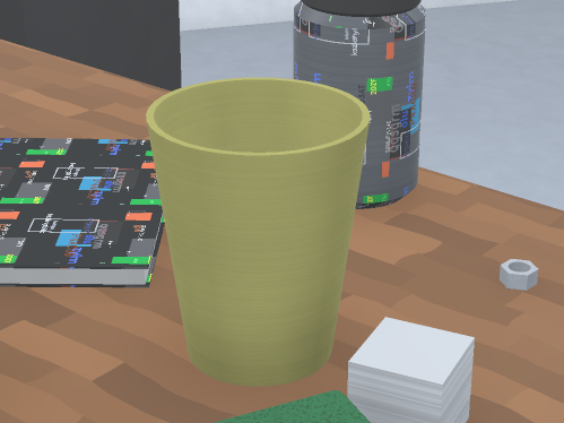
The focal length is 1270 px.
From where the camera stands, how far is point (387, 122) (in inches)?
26.33

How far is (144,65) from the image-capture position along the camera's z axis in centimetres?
194.5

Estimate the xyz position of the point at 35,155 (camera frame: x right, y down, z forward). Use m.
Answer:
(-0.140, -0.032, 0.733)

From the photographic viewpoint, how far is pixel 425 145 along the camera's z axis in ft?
9.665

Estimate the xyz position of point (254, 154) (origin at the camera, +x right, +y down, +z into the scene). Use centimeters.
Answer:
(-1.0, -2.1, 47.5)

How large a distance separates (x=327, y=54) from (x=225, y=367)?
0.648ft

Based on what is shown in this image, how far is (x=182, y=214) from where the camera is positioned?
19.76 inches

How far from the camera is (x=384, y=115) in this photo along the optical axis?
0.666 meters

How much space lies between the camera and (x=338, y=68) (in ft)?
2.151

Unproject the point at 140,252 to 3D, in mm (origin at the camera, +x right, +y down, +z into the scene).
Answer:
(-68, 20, 621)

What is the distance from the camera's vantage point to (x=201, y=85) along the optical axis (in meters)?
0.545

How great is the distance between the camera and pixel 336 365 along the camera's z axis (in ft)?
1.792

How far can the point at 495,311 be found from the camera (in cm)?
58.9
